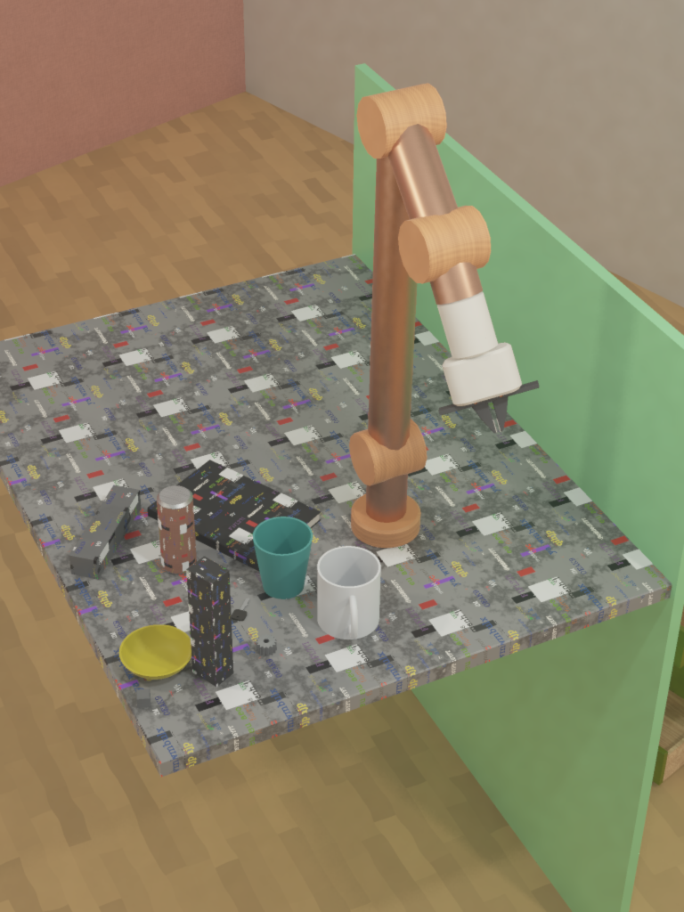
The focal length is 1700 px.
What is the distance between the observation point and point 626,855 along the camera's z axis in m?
2.91

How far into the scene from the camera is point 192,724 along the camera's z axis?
7.549ft

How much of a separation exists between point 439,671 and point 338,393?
2.220ft

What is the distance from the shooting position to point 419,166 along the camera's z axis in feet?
7.06

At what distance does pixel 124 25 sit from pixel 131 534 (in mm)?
3222

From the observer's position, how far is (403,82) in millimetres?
5332

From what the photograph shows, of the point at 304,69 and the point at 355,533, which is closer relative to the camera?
the point at 355,533

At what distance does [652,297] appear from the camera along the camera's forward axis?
4899 mm

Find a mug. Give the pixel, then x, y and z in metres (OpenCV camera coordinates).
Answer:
(348,592), at (0.009, 0.192, 2.380)

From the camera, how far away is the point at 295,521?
8.196ft

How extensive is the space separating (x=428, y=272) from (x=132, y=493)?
73.6cm

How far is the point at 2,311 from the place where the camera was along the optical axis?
4.81 m

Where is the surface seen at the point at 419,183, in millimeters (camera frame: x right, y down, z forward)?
(99, -345, 2146)

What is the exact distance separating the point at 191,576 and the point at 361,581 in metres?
0.32

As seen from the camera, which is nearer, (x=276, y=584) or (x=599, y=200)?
(x=276, y=584)

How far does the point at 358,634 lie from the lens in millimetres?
2433

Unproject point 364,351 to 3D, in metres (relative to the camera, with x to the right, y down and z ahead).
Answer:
(0.040, -0.186, 3.022)

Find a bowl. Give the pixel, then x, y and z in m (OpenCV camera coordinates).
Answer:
(156,651), at (-0.263, 0.277, 2.407)
